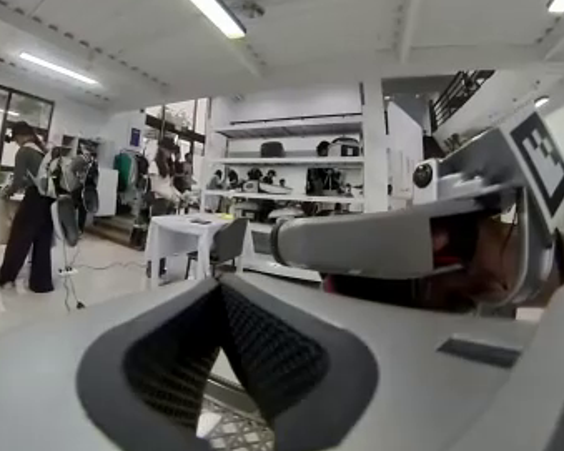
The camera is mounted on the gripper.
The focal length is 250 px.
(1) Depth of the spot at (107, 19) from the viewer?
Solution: Estimated at 151.5 cm.
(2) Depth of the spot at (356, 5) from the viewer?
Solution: Estimated at 176.2 cm.
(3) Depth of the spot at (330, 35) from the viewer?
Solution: Estimated at 227.4 cm.
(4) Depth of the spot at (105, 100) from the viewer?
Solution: Estimated at 344.6 cm.
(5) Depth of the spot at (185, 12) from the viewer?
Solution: Estimated at 166.1 cm.
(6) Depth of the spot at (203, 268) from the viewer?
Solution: Estimated at 186.9 cm.
